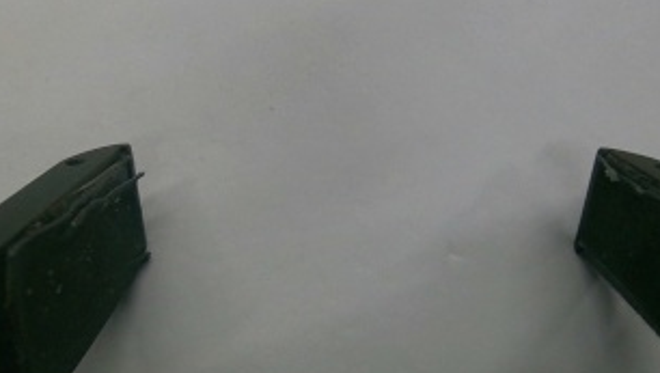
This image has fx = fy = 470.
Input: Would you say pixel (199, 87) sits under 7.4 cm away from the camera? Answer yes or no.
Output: no
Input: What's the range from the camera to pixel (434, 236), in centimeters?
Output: 10 cm
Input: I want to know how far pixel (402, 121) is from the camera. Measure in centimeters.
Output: 11 cm
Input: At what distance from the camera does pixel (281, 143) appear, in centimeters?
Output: 11 cm
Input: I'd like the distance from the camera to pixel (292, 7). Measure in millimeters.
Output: 122 mm
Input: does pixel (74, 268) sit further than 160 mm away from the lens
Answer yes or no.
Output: no
